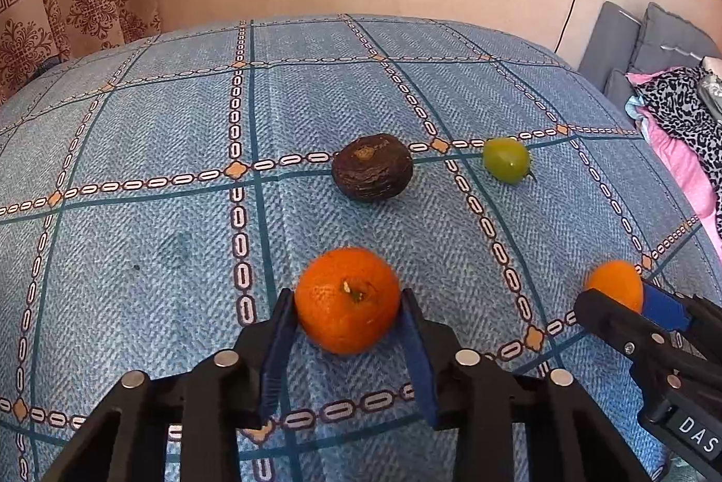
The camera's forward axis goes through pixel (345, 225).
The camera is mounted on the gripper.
Taking the camera as the origin, where is the round orange tangerine? Express it as x, y, z in centimetres along x right, y down, z forward.
0.1, 2.6, 10.1

